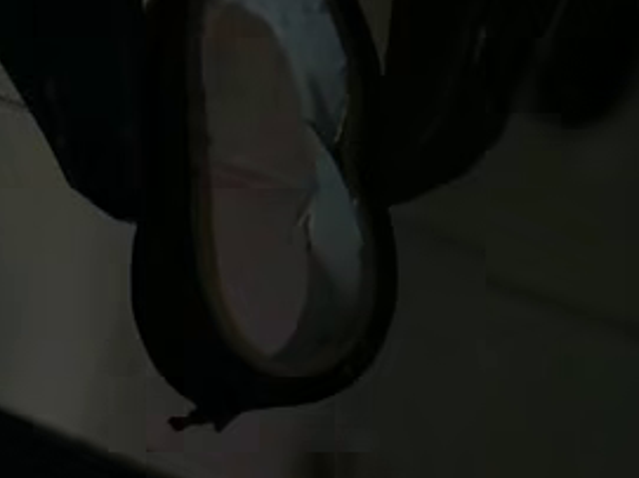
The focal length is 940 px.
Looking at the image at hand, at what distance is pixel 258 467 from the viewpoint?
0.715m

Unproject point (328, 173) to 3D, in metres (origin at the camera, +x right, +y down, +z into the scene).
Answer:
(0.001, -0.007, 0.099)

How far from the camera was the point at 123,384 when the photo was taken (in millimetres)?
729

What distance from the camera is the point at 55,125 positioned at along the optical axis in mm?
90

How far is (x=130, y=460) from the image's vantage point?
2.397 ft

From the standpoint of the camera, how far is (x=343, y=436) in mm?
707

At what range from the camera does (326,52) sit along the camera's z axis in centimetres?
10.0

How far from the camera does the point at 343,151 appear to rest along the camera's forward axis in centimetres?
9.8

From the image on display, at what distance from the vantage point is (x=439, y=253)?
2.279 feet

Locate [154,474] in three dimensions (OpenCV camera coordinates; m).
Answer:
(-0.131, 0.188, 0.727)

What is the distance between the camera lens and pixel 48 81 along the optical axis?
0.081 metres
